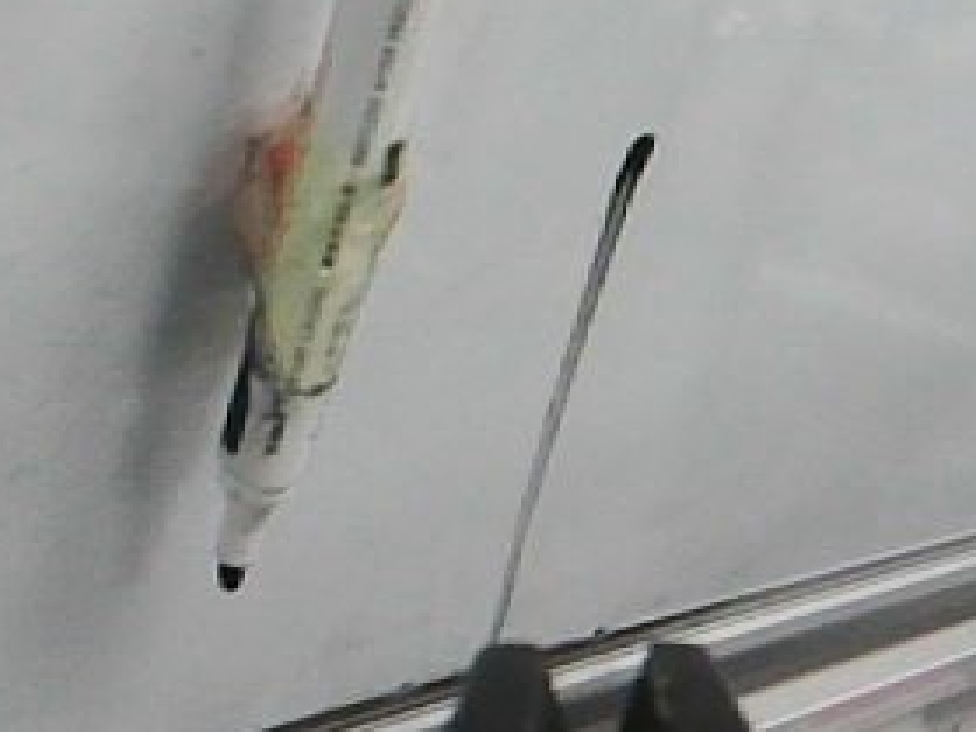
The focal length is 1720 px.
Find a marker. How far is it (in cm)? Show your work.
Position in the image: (323, 197)
Endpoints: (261, 155), (399, 205)
Apparent size = sqrt((399 - 261)^2 + (205 - 155)^2) = 147 px
True size ≈ 2.3 cm
Distance from the camera = focal length * true size / apparent size = 1720 * 2.3 / 147 = 26.9 cm
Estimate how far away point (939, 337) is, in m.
0.438
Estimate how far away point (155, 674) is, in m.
0.319
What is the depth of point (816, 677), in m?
0.522
